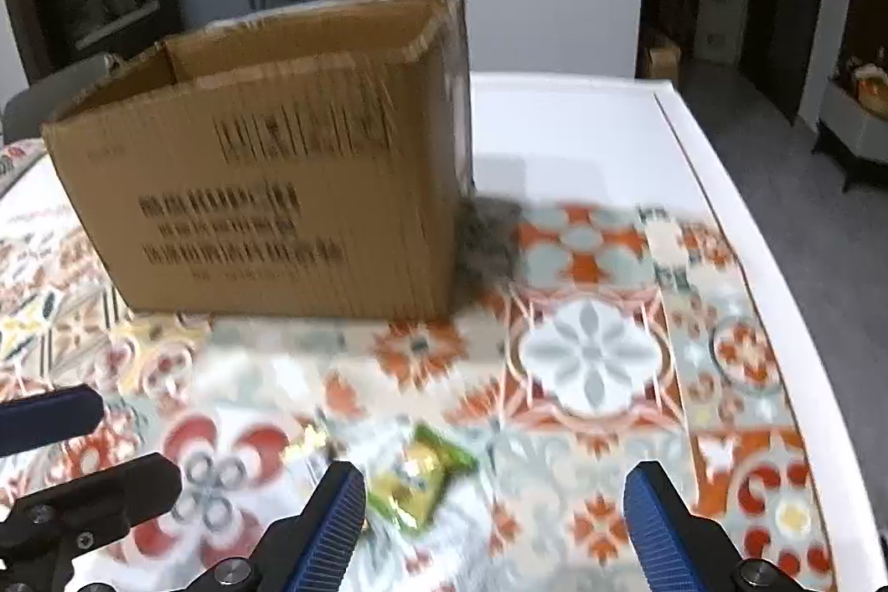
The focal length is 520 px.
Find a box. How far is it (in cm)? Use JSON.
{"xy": [284, 163], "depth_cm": 21.0}
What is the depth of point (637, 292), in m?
0.301
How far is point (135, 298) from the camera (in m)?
0.289
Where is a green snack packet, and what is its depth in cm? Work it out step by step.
Position in the image: (400, 492)
Endpoints: (385, 517), (449, 441)
Size in the image = sqrt((449 - 385)^2 + (517 - 441)^2) = 99 px
Real size ≈ 4.3 cm
Depth = focal length * real size / size in the image = 520 * 4.3 / 99 = 22.6 cm
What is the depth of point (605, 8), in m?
1.131
